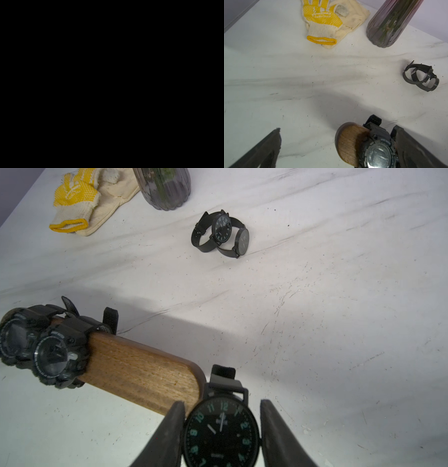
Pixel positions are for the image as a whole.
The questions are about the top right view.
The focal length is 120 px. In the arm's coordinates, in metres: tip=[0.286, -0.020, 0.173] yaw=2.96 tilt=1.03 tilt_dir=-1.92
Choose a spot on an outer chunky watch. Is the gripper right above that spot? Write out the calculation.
Outer chunky watch: pixel (379, 155)
Going straight down, the gripper lands at: (318, 141)
Error right in the picture ≈ 0.067 m
Error up in the picture ≈ -0.016 m
Picture right, in the arm's axes = (cos(yaw), sin(yaw)) = (cos(2.96), sin(2.96)) = (-0.984, 0.181)
Picture up, in the arm's axes = (-sin(yaw), cos(yaw)) = (-0.181, -0.984)
Move = error right × picture right + error up × picture up = 0.067 × (-0.984, 0.181) + (-0.016) × (-0.181, -0.984) = (-0.063, 0.028) m
Target = tip + move = (0.286, -0.020) + (-0.063, 0.028) = (0.223, 0.008) m
Length of the move = √((-0.063)² + 0.028²) = 0.069 m
Lined up (within 0.02 m)? 0.069 ≥ 0.02, so no
